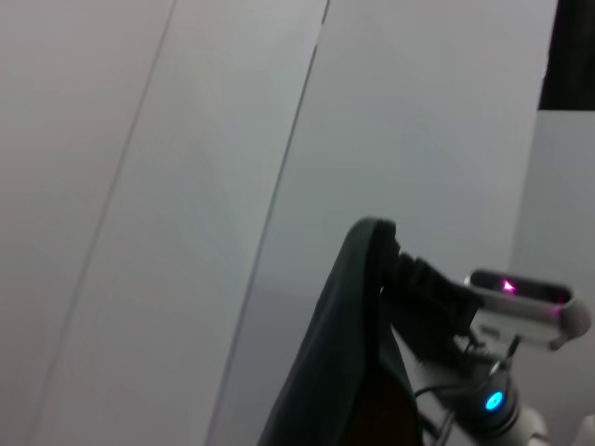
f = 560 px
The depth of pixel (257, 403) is 83.1 cm.
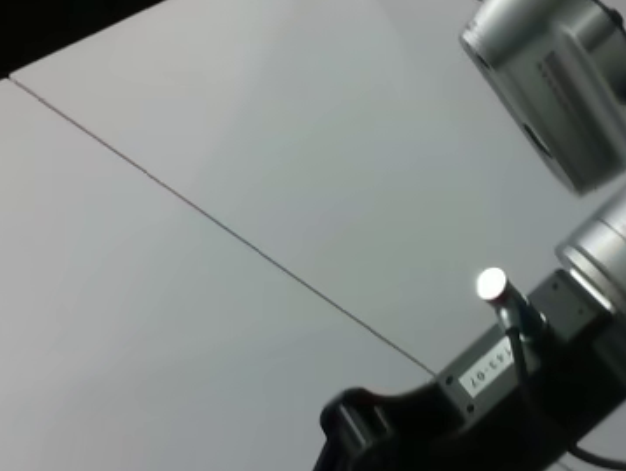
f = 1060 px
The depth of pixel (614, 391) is 30.4 cm.
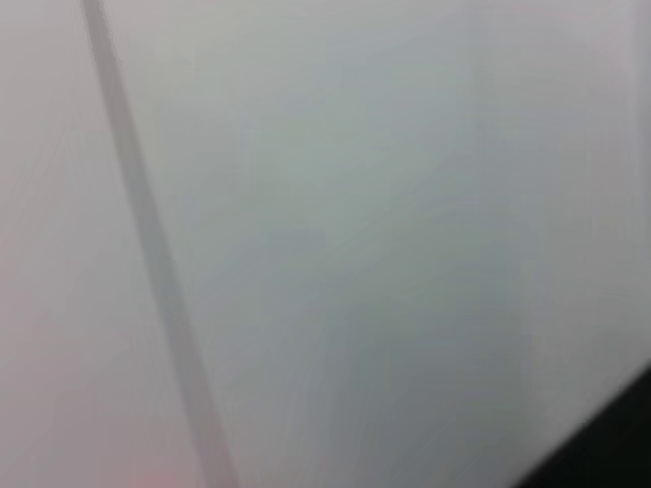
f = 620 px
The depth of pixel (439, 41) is 53.3 cm.
